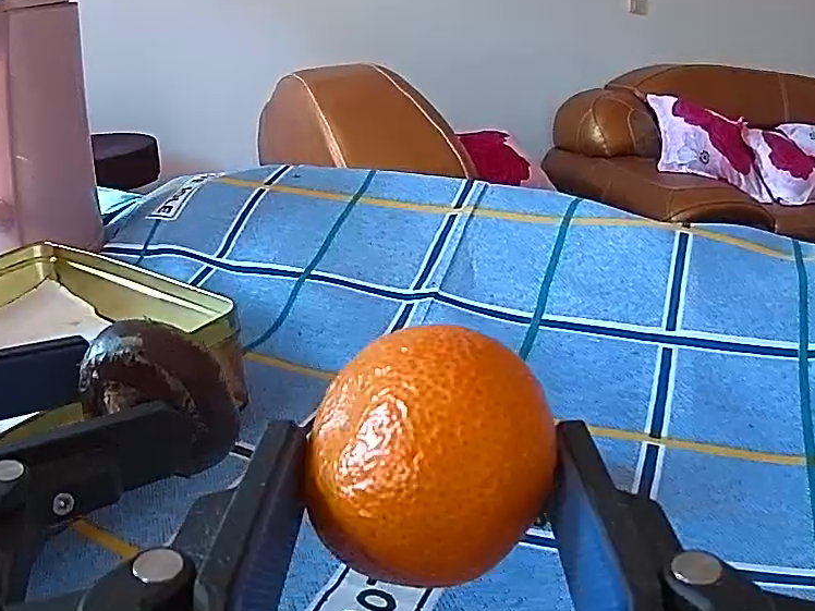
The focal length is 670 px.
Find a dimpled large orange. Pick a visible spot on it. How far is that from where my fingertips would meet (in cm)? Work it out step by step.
Where the fingertips would meet: pixel (426, 448), depth ≈ 12.9 cm
Dimpled large orange: pixel (434, 451), depth ≈ 9.5 cm
Forward = object depth − fingertip depth = 9.5 − 12.9 = -3.4 cm
Right of the fingertips ≈ 0.1 cm
Down from the fingertips ≈ -0.9 cm
Total distance = √(forward² + right² + down²) = √((-3.4)² + 0.1² + (-0.9)²) = 3.5 cm
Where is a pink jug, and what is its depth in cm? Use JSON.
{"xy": [22, 181], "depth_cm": 43.9}
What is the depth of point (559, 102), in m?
2.774
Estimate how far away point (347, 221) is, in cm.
46.7
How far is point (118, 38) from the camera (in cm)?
224.1
